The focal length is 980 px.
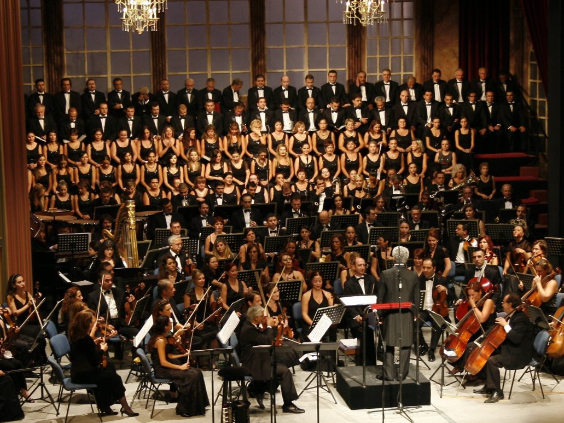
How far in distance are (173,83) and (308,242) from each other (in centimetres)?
697

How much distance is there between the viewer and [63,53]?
707 inches

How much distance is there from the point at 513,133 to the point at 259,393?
8378 millimetres

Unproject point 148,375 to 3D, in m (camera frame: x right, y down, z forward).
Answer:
(-1.19, 1.47, 8.74)

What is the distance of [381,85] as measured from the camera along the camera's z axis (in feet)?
53.7

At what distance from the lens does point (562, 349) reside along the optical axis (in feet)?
29.7

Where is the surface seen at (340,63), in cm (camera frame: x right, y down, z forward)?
(110, -279, 1840)

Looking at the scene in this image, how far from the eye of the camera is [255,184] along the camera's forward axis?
14625 millimetres

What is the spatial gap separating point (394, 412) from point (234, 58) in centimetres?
1096

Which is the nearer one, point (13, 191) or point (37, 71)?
point (13, 191)

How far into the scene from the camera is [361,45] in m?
18.3

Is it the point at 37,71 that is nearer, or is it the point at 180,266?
the point at 180,266

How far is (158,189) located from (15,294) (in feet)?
14.8

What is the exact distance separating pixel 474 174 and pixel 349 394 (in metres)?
7.12

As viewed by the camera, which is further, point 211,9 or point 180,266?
point 211,9

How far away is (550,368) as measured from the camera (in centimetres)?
942

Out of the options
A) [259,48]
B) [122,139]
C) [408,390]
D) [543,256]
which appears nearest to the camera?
[408,390]

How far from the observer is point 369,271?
11191mm

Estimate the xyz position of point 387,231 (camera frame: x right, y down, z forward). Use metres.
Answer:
(1.32, 0.25, 12.21)

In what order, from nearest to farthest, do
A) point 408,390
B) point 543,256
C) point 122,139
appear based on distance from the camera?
point 408,390
point 543,256
point 122,139

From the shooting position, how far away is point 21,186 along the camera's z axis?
1197 centimetres

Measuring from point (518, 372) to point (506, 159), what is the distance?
21.1ft

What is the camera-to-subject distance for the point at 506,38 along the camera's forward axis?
17.4 metres
